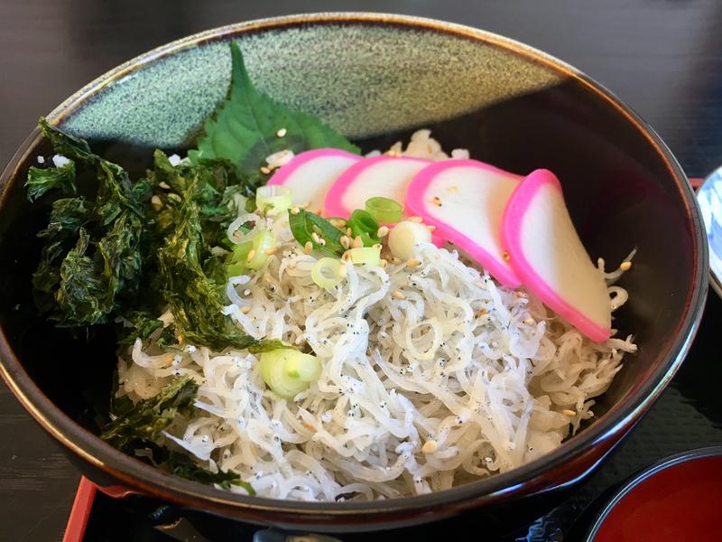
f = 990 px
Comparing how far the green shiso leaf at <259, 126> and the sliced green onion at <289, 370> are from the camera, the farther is the green shiso leaf.
